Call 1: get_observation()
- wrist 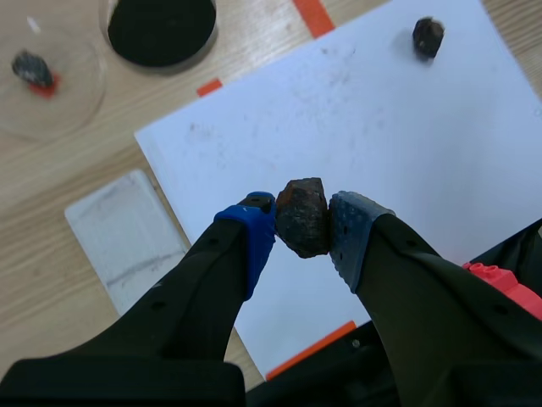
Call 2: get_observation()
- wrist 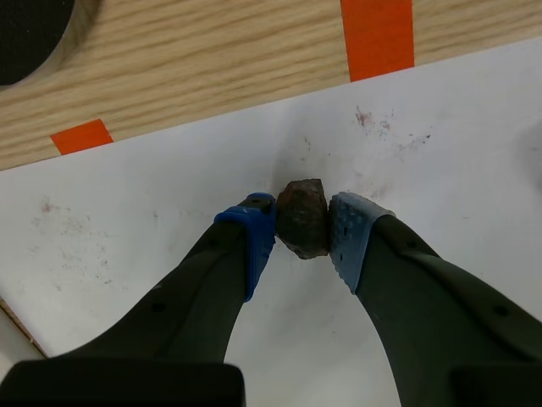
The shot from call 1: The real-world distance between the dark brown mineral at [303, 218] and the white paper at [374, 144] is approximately fifteen centimetres.
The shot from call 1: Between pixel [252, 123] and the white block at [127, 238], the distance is twelve centimetres.
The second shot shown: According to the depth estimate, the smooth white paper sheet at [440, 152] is twelve centimetres from the camera.
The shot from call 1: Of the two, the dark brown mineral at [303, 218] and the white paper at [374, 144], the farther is the white paper.
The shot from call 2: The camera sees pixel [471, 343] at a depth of seven centimetres.
